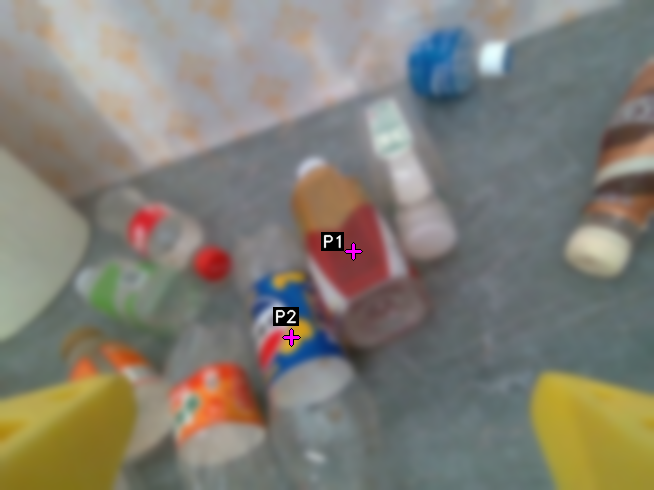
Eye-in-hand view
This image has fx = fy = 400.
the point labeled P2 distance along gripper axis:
129 millimetres
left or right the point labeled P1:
Right
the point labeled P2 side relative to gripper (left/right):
Left
